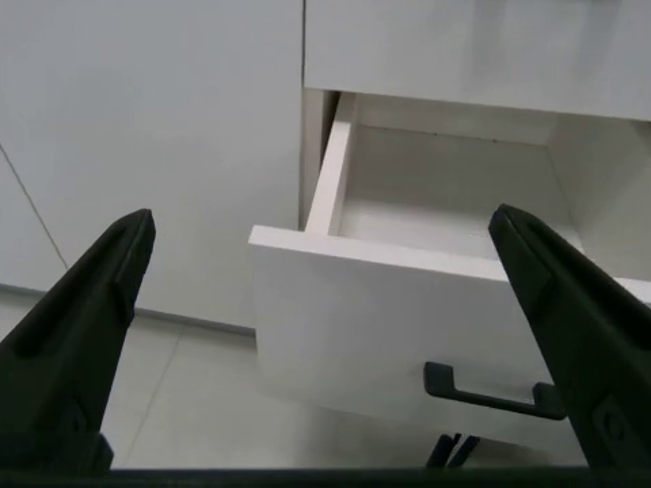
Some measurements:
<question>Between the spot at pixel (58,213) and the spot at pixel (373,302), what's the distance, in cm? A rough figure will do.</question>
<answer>About 50 cm, straight-line.</answer>
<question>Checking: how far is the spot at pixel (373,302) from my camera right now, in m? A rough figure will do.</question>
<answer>0.29 m from the camera.</answer>
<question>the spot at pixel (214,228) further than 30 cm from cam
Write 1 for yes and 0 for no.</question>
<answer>1</answer>
